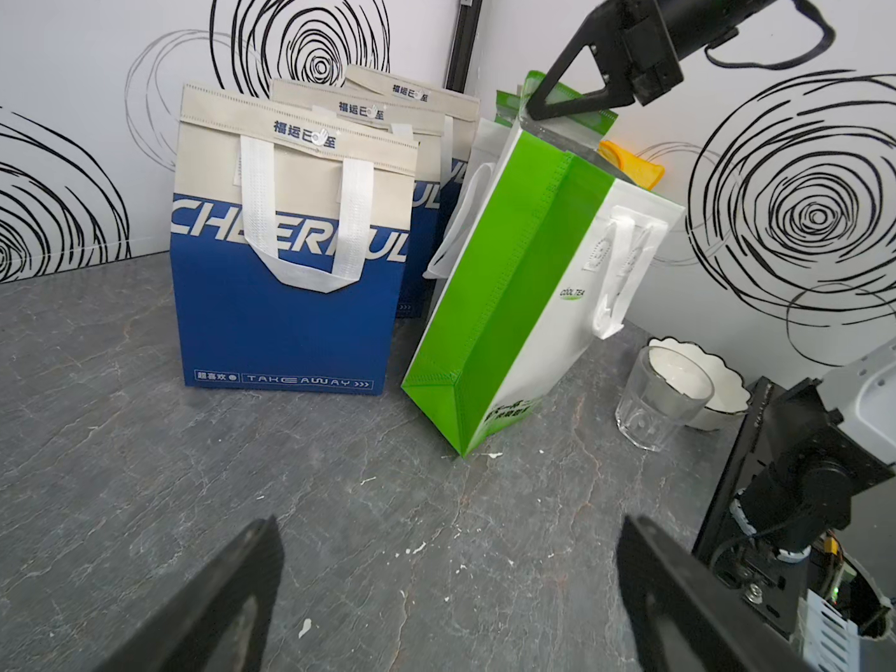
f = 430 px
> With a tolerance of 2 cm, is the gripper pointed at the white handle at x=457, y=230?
nope
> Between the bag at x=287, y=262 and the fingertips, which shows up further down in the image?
the fingertips
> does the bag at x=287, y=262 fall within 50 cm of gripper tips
yep
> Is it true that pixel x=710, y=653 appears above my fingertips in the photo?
nope
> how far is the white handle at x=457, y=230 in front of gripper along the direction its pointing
about 33.2 cm
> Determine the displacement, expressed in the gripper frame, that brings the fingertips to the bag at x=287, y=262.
left 13.6 cm, down 5.5 cm, forward 27.6 cm
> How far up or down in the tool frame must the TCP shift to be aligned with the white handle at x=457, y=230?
down 4.7 cm
